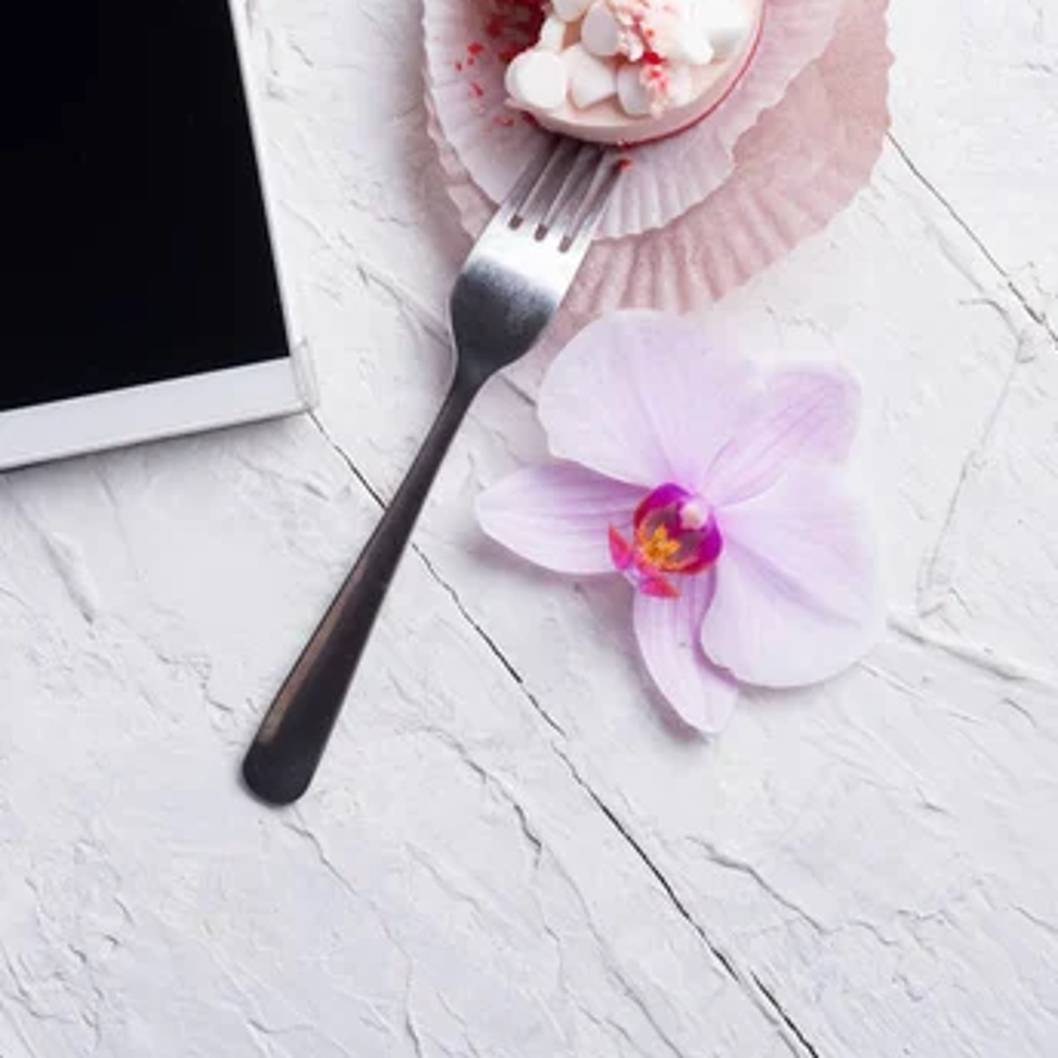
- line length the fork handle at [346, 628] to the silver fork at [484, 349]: 7.1 cm
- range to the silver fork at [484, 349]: 66.0 cm
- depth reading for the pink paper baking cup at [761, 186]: 66.2 cm
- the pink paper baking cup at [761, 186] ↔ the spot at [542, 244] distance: 5.1 cm
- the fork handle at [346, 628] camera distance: 66.4 cm
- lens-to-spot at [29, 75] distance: 66.1 cm
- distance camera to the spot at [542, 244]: 65.6 cm
